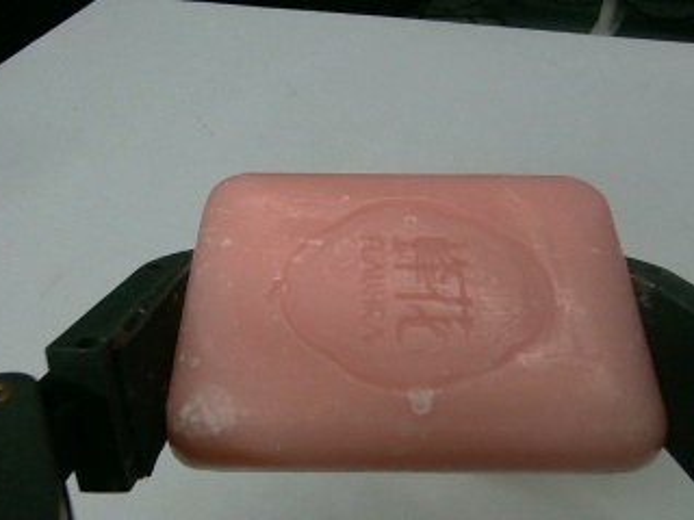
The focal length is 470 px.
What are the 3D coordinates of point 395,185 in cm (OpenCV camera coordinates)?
(0.9, -1.3, 8.5)

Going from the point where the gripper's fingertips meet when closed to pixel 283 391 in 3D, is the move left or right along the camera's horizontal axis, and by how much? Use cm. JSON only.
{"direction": "left", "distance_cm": 2.1}

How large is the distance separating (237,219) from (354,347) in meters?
0.031

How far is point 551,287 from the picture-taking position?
0.076 meters

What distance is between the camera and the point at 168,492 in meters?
0.204

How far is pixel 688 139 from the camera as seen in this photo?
0.874 ft

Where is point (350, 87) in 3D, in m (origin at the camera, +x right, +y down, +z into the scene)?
(0.003, -0.132, 0.361)

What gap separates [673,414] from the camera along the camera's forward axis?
0.073m

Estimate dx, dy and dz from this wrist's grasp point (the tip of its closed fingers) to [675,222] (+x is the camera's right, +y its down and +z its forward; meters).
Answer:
(0.156, -0.026, 0.123)

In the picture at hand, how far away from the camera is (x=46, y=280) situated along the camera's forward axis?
11.79 inches

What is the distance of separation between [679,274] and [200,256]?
228 millimetres

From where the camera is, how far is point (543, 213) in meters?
0.082

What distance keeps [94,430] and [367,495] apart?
0.482ft

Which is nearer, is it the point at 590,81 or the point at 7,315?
the point at 7,315

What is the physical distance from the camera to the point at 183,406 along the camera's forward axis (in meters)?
0.069

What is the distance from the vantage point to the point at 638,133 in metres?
0.277

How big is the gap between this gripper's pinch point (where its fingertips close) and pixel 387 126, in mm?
234

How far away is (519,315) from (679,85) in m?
0.313

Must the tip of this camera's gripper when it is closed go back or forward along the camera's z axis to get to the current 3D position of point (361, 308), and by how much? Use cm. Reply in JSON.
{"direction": "back", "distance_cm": 3.8}

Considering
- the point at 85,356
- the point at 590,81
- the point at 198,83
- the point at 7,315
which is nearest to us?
the point at 85,356

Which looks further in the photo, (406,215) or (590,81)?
(590,81)

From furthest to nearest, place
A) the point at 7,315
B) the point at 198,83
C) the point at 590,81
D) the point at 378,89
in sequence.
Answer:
the point at 198,83
the point at 378,89
the point at 590,81
the point at 7,315

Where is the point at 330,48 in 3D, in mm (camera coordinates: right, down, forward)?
(-13, -180, 400)

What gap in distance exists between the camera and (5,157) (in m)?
0.399

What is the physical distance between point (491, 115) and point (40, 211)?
0.325m

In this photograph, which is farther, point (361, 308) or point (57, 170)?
point (57, 170)

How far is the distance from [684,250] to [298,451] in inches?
9.27
